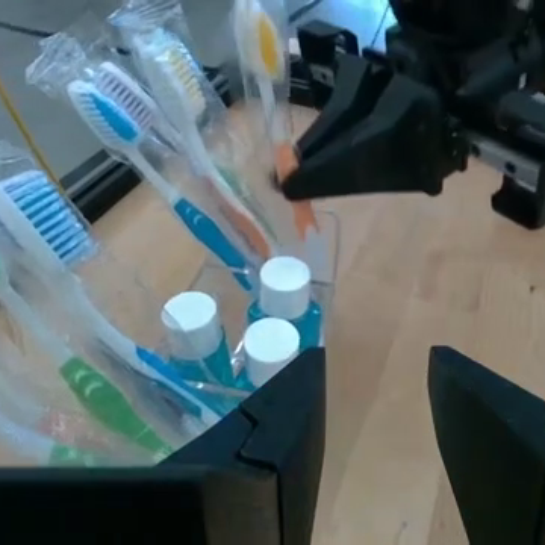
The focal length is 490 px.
1. Along the approach axis, how far is the brush at (118, 114) ahead of the jaws? (Unit: centimetres)
10.9
2. need to line up on the brush at (118, 114), how much each way
(Unit: centimetres) Positive means right and up.
-9.5, 5.0
